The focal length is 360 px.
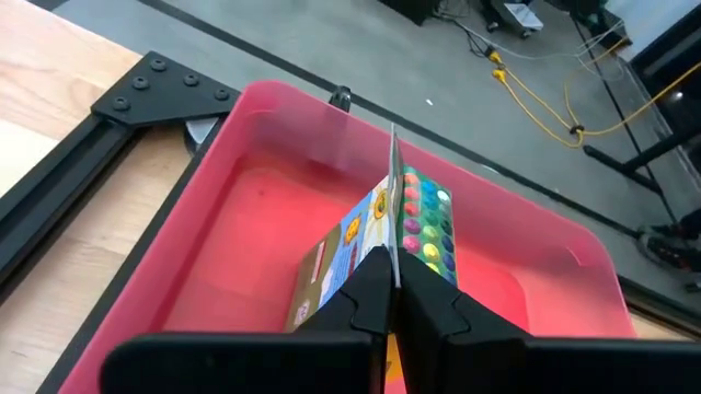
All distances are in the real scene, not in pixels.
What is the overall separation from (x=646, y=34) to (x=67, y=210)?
5.359 meters

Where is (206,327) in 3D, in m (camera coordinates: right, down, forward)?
(-0.072, 0.063, 0.173)

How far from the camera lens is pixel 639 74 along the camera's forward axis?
400.0cm

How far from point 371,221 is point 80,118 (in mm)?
188

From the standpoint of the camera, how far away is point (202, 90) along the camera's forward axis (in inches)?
8.69

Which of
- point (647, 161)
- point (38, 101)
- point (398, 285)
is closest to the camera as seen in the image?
point (398, 285)

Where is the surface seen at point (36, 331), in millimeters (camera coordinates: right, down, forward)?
(-132, 54, 146)

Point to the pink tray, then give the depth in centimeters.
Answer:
(263,236), 21.0 centimeters

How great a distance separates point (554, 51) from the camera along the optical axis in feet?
10.755

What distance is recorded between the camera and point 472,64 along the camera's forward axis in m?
2.440

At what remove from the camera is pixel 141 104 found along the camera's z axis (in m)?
0.199

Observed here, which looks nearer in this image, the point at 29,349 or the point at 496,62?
the point at 29,349

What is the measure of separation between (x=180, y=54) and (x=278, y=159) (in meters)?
1.407

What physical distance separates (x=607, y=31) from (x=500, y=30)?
1.921m

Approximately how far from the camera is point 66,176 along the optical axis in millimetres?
168

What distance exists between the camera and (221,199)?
21.1 cm

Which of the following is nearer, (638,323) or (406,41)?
(638,323)

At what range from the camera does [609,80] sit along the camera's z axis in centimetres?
353.9
